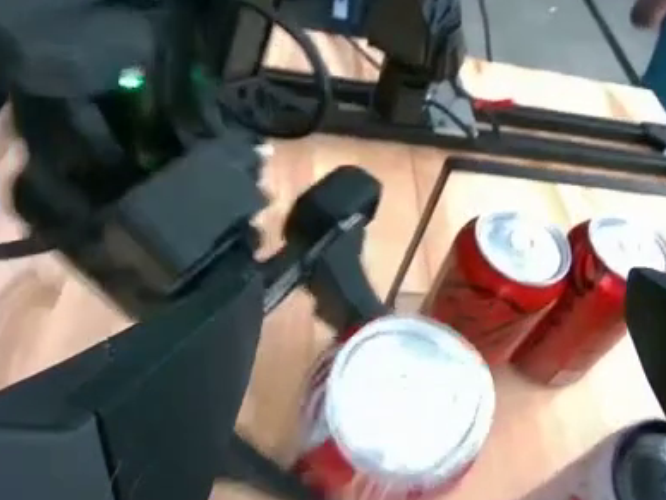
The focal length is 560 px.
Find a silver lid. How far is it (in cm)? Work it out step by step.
Location: (522, 243)
Endpoints: (476, 232), (568, 265)
Span in the image = √((568 − 476)² + (265 − 232)²) = 98 px
True span ≈ 5.1 cm
Depth = focal length × true span / span in the image = 560 × 5.1 / 98 = 29.1 cm
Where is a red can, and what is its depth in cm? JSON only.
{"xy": [618, 246], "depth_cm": 31.4}
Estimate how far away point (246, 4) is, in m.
0.270
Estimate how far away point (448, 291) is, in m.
0.307
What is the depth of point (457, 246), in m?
0.300
